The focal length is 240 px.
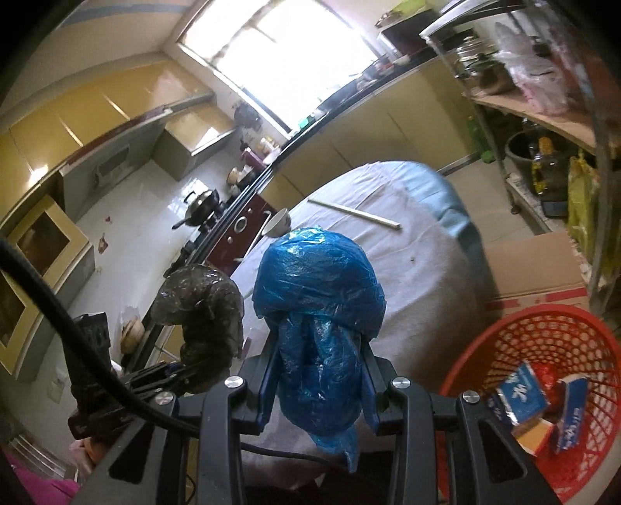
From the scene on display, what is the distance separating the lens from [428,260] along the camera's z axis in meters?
0.275

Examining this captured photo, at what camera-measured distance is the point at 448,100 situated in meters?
0.965

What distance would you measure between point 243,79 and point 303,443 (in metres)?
2.473

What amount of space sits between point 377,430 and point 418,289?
8.79 inches

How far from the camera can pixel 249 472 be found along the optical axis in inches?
10.20

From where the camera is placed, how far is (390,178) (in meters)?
0.505

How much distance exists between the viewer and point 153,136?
1163mm

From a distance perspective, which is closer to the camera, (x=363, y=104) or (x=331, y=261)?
(x=331, y=261)

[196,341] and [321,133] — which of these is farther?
[321,133]

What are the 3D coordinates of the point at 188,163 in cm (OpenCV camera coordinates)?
(-91.2, -80.3, 142.8)

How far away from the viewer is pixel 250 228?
1203 mm

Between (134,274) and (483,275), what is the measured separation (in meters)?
1.568

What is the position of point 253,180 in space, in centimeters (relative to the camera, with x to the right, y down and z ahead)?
(-52.5, -81.0, 190.7)

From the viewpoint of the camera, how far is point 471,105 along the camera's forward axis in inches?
22.79

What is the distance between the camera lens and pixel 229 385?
75 millimetres

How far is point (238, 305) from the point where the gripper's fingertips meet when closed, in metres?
0.108

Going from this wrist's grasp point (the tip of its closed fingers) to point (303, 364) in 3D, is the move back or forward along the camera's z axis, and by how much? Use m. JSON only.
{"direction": "back", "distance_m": 0.028}

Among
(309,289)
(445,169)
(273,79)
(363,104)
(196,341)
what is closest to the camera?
(309,289)

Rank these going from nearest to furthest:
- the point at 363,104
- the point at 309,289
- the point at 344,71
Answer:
1. the point at 309,289
2. the point at 363,104
3. the point at 344,71

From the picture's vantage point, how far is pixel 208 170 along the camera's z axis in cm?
183.8

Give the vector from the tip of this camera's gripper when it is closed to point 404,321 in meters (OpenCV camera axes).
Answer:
(0.100, 0.016, 0.122)

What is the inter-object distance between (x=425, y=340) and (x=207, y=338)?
8.62 inches

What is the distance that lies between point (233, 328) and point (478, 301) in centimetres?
28.5

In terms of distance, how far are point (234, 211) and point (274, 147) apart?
1.082m

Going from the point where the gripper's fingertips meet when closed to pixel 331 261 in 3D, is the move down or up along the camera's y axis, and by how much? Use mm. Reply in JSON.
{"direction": "up", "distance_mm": 42}

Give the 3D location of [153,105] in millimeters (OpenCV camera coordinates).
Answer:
(-1149, -1203, 1086)

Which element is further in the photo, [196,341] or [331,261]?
[196,341]
